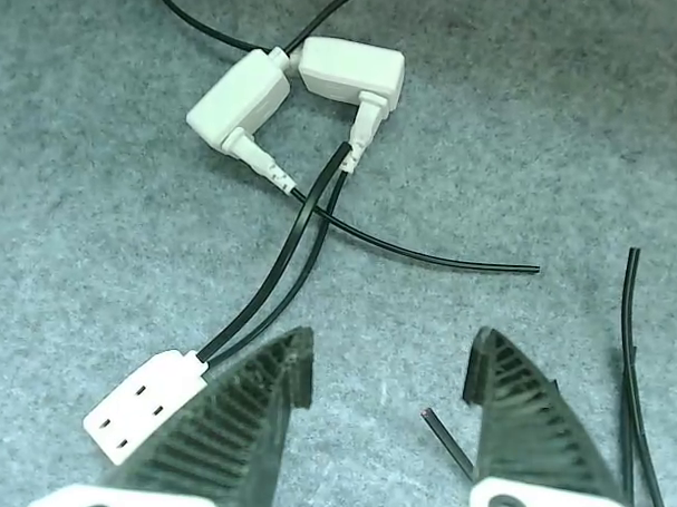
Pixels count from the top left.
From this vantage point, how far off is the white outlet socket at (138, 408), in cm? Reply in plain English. The white outlet socket at (138, 408) has a depth from the camera of 23.4 centimetres.
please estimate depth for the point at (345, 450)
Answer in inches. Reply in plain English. Seen from the camera, the point at (345, 450) lies at a depth of 9.5 inches.
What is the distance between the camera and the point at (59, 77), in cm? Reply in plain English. The point at (59, 77) appears at a camera distance of 28.4 centimetres.
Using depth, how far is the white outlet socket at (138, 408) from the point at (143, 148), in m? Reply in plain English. The distance from the white outlet socket at (138, 408) to the point at (143, 148) is 0.133 metres.
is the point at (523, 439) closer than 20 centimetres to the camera Yes.
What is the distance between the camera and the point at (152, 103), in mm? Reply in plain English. The distance from the camera to the point at (152, 103) is 276 millimetres.
